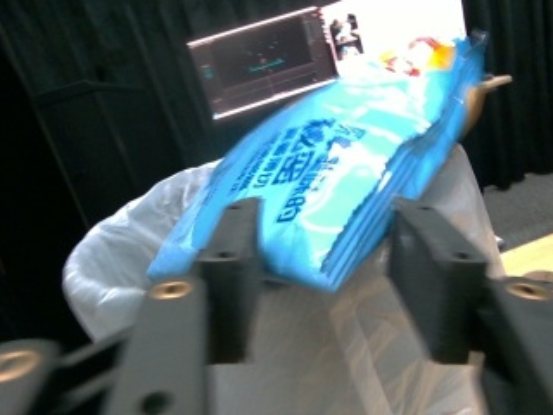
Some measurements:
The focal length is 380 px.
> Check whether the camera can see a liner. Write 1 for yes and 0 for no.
1
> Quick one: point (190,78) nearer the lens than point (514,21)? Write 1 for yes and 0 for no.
1
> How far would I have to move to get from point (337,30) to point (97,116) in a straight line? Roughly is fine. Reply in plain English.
As the crow flies, point (337,30) to point (97,116) is 118 centimeters.
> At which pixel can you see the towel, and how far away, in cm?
I can't see the towel here.
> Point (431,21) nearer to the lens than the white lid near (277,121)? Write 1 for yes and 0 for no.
I can't spot any white lid.
